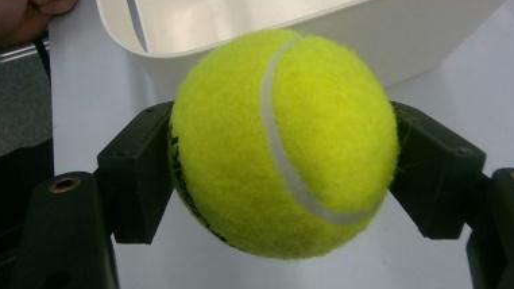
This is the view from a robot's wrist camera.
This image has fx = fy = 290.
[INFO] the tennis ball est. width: 6.1 cm.
